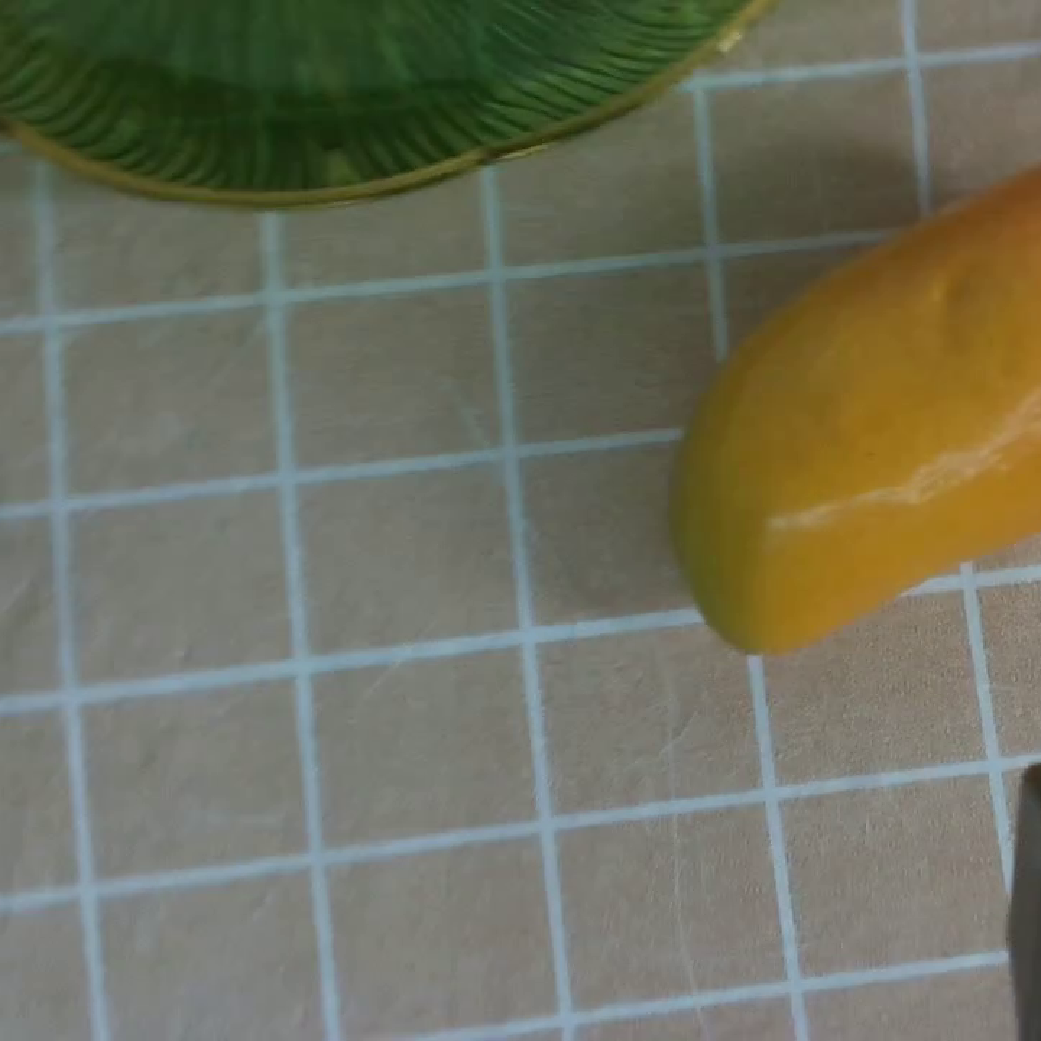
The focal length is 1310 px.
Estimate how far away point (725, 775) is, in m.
0.280
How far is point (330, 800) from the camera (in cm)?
27.9
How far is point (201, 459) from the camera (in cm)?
28.6
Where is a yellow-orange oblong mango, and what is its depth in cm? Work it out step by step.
Pixel: (946, 407)
Opposite edges: (879, 246), (1020, 538)
Apparent size = √((1020 − 879)² + (538 − 246)²) = 324 px
Actual size ≈ 6.1 cm
Distance from the camera = focal length × actual size / apparent size = 1310 × 6.1 / 324 = 24.7 cm
